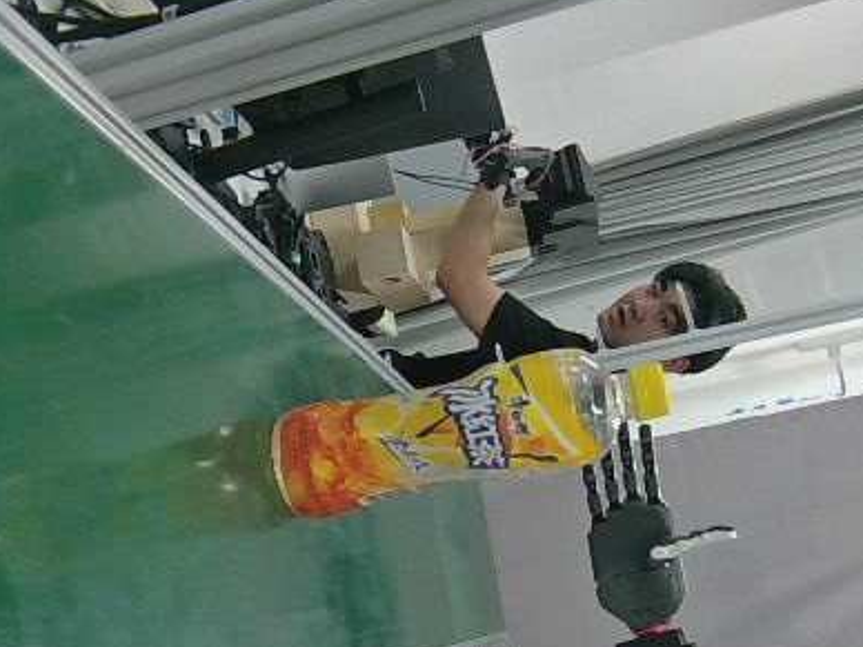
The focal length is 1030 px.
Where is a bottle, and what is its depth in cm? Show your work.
Position in the image: (546, 410)
Edge pixels: (461, 382), (480, 475)
Span in pixels = √((480 − 461)² + (475 − 382)²) = 95 px
True span ≈ 5.5 cm
Distance from the camera = focal length × true span ÷ span in pixels = 1030 × 5.5 ÷ 95 = 59.6 cm
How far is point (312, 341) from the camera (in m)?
0.72
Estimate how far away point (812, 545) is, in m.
1.61
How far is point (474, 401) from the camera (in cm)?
57.5
